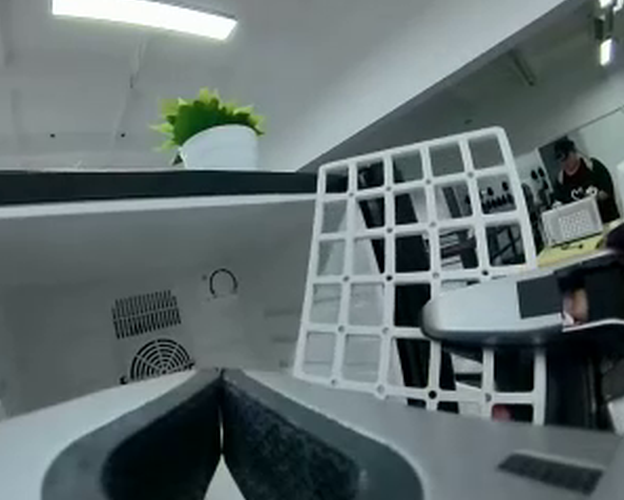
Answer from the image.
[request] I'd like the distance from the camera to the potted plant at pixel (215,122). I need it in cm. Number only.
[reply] 35.4
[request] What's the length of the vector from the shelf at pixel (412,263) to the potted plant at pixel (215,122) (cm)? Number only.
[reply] 28.0
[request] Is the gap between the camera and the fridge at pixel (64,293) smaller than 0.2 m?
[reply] No.
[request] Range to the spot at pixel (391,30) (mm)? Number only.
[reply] 2392
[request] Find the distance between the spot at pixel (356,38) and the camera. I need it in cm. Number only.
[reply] 261.6
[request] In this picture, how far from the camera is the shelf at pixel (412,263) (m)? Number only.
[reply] 0.352
